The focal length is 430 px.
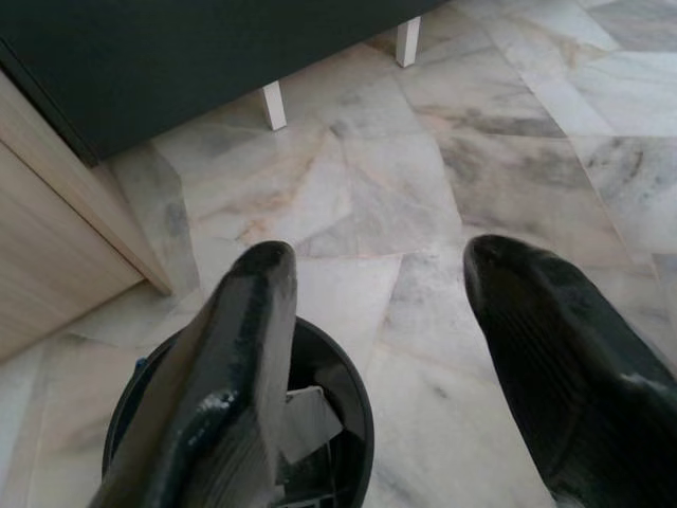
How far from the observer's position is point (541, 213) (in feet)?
2.928

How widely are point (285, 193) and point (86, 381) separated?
524 mm

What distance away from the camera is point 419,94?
3.477 feet

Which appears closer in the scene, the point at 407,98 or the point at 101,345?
the point at 101,345

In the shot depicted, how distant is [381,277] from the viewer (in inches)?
33.08

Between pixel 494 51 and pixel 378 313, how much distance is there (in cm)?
79.0

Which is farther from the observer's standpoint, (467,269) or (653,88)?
(653,88)

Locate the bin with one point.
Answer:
(328, 380)

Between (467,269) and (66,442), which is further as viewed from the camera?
(66,442)

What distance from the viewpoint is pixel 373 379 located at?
74.5cm

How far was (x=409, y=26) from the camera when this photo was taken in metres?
1.014

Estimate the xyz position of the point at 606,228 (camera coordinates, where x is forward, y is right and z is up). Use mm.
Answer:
(873, 565, 38)

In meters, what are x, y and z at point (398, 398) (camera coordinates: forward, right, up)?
(0.727, 0.112, -0.258)

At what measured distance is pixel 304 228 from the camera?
900 mm

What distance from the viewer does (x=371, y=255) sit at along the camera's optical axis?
0.863 m

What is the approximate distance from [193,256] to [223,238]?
7.1 cm

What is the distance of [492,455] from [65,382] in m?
0.751

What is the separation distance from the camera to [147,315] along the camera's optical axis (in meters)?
0.829
